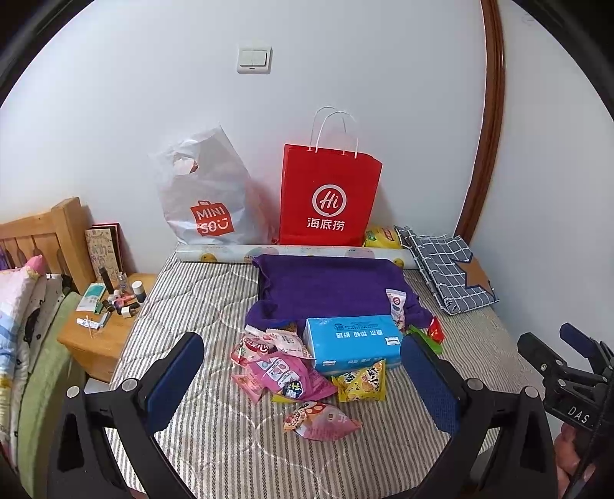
Is pixel (x=400, y=323) nearer than 7.5 in to the camera or not? Answer yes or no.
No.
Is pixel (x=230, y=201) nearer than 10 in to the camera or not? Answer yes or no.
No.
Is pixel (x=291, y=283) nearer than 10 in to the camera or not? Answer yes or no.
No.
Is pixel (x=163, y=196) nearer than 10 in to the camera or not? Answer yes or no.
No.
Is pixel (x=161, y=144) nearer than 45 in to the camera or not? Answer yes or no.
Yes.
Is pixel (x=251, y=103) nearer than 30 in to the camera or not? Answer yes or no.
Yes.
